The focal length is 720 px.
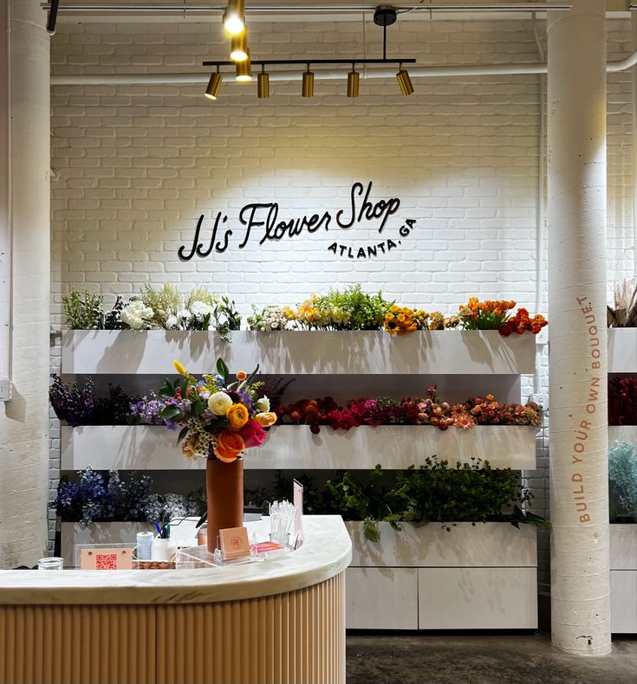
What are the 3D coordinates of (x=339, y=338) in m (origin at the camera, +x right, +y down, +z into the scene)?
(0.15, -0.02, 5.03)

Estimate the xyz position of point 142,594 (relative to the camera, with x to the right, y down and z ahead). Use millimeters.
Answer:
(-602, 865, 2461)

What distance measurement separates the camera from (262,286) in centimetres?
581

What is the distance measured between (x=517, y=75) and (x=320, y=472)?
140 inches

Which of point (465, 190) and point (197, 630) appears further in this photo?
point (465, 190)

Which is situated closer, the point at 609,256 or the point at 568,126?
the point at 568,126

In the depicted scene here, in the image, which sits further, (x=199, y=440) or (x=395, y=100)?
(x=395, y=100)

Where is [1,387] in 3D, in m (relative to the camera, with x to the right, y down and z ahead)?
(-2.00, 0.29, 4.54)

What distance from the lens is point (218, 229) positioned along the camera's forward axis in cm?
582

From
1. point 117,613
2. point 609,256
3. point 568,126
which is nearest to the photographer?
point 117,613

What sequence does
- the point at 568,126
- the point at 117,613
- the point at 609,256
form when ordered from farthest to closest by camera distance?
the point at 609,256 → the point at 568,126 → the point at 117,613

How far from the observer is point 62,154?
19.2ft

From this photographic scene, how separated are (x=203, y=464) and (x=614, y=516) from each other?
2919mm

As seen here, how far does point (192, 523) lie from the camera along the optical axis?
12.1ft

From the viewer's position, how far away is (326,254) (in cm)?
582

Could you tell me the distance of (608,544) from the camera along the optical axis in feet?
15.8

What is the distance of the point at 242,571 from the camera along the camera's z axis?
2615 millimetres

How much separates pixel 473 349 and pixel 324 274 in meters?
1.45

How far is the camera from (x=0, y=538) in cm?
455

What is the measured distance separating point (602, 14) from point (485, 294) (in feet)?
7.00

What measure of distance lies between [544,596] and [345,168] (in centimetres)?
367

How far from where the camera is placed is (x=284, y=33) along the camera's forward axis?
19.2 ft

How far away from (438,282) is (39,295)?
119 inches
